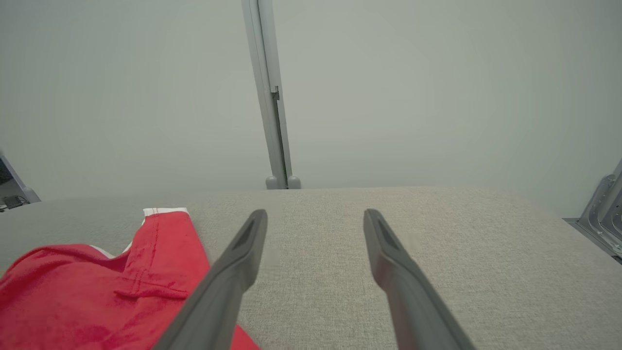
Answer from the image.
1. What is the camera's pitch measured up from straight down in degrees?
65
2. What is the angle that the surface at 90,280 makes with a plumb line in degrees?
72
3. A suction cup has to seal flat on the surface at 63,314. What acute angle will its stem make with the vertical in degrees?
19
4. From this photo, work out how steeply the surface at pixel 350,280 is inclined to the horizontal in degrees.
0
